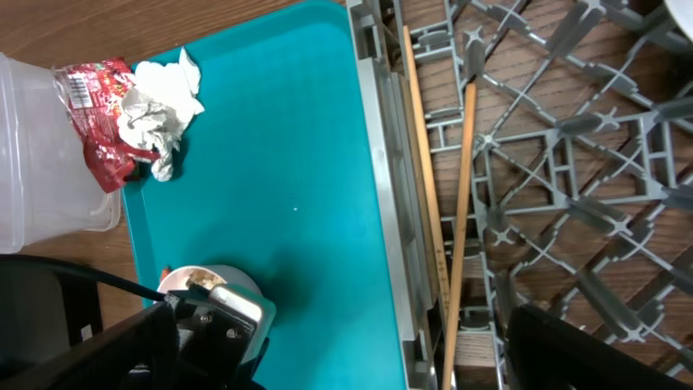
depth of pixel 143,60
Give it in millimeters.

378 millimeters

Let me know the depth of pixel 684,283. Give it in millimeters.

219 millimeters

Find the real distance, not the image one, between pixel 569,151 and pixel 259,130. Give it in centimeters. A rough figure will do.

25 centimeters

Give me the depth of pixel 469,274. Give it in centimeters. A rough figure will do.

27 centimeters

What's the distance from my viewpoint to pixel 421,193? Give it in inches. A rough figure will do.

10 inches

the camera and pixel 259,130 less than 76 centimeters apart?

Yes

